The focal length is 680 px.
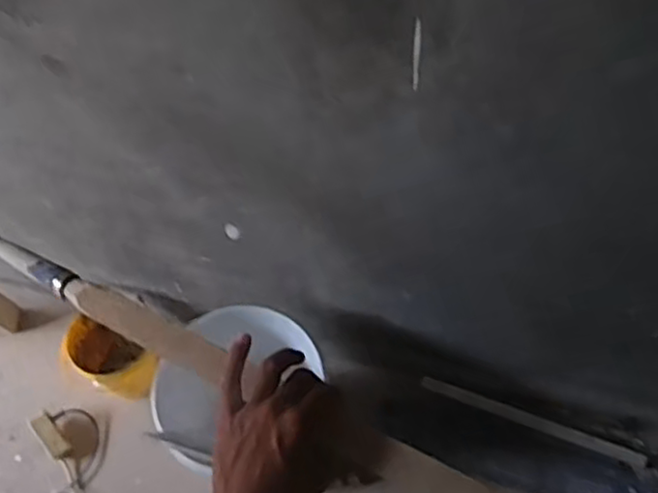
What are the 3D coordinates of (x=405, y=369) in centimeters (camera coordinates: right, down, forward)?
(16.5, 26.5, 146.8)

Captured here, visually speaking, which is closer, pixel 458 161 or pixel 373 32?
pixel 373 32

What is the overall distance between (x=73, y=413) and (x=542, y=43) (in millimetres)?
1276

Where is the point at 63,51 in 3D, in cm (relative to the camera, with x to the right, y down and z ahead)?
(-34.5, -25.3, 89.5)

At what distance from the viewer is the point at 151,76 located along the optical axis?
2.881ft

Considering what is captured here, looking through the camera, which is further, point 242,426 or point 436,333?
point 436,333

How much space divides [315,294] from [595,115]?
2.132 feet

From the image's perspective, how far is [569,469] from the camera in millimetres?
1402

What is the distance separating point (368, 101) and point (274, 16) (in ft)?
0.492

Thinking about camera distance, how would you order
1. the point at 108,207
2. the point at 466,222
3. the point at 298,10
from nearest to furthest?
the point at 298,10 < the point at 466,222 < the point at 108,207

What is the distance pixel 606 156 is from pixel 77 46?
66.5 cm

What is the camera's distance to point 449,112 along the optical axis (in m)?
0.794

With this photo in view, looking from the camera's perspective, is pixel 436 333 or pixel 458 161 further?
pixel 436 333

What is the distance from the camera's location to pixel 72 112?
3.298 feet

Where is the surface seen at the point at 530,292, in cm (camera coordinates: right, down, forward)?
(33.0, 7.5, 111.3)

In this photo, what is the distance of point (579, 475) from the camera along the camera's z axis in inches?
55.06

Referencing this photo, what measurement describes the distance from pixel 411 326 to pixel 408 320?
0.060ft

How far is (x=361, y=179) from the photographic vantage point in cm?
96.5

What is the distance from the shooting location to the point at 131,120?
0.985 m

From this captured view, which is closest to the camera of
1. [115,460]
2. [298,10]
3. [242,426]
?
[242,426]

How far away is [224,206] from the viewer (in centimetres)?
112.3

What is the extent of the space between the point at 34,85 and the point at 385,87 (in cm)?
51.6

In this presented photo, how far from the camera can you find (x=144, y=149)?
1045mm
